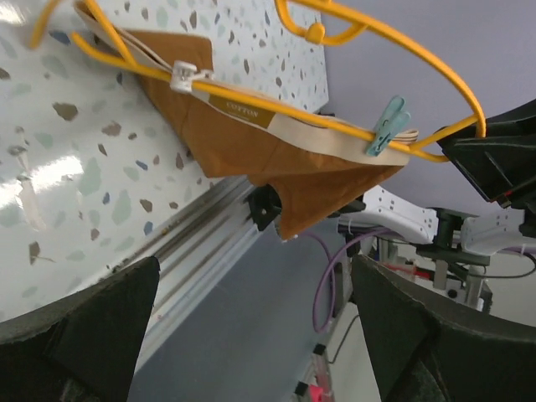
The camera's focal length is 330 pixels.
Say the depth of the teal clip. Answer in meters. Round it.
0.26 meters
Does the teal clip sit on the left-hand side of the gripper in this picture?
no
